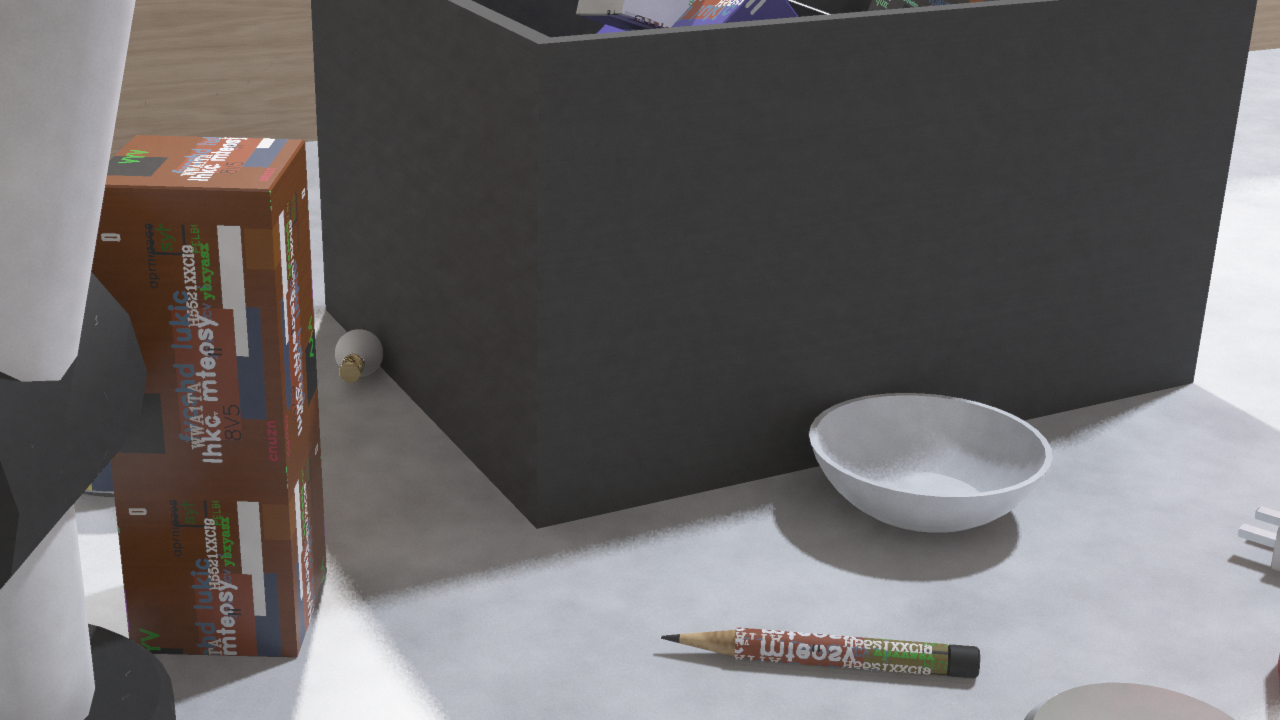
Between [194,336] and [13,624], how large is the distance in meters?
0.129

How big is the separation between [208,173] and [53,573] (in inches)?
6.08

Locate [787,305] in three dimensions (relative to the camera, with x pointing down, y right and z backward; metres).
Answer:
(-0.025, 0.068, -0.788)

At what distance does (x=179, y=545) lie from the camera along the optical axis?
2.114ft

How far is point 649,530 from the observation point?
0.768 meters

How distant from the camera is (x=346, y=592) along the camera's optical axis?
711 mm

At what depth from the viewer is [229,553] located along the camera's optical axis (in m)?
0.646

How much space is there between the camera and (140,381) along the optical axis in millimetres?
566

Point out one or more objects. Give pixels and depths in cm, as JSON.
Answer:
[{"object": "bowl", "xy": [929, 459], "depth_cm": 82.5}, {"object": "marker", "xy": [838, 651], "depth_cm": 66.1}]

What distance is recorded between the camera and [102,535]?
2.460ft

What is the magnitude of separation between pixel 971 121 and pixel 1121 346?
7.02 inches

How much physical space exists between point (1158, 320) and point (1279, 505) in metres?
0.140

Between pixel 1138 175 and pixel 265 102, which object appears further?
pixel 265 102

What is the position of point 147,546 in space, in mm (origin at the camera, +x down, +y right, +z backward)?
(71, -187, -645)

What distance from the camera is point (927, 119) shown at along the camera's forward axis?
0.788 meters

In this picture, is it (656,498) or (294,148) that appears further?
(656,498)

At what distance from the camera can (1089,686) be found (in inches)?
23.54

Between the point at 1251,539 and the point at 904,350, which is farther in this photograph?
the point at 904,350
